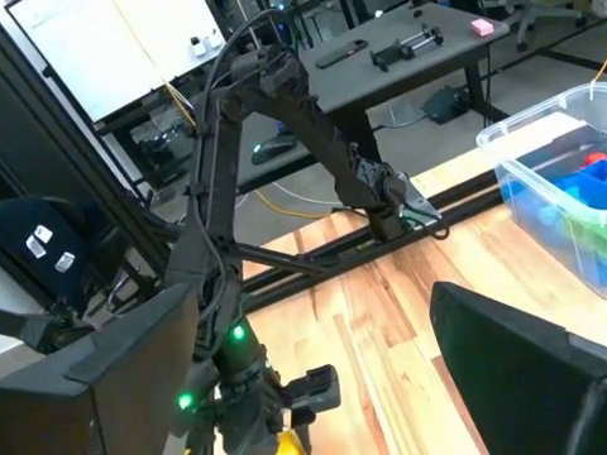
### Tell me: the spot at (171, 391) or the spot at (364, 81), which is nearer the camera?
the spot at (171, 391)

### the camera and the spot at (118, 92) more than 5 feet apart? Answer yes or no.
yes

### How far is the spot at (579, 27) from where the picture was taken in feet? Round it. Say it as you would aloud.
ten feet

### Can you tell if the spot at (345, 228) is closer to the camera than the spot at (68, 242)? Answer yes or no.
yes

### Range to the spot at (302, 181) in feet? Round it. Say it as you would aloud.
nine feet

